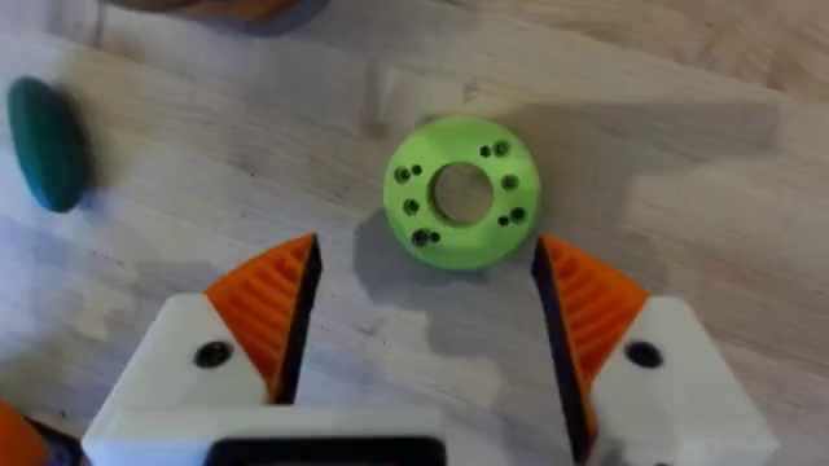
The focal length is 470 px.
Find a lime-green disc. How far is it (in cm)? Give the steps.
Pixel: (459, 140)
Edges: (384, 193), (539, 193)
Size in pixels = 539 - 384 = 155 px
Real size ≈ 8.8 cm
Depth = focal length * real size / size in pixels = 470 * 8.8 / 155 = 26.7 cm
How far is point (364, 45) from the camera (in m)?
0.286
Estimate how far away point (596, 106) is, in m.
0.269
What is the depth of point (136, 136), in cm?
31.7
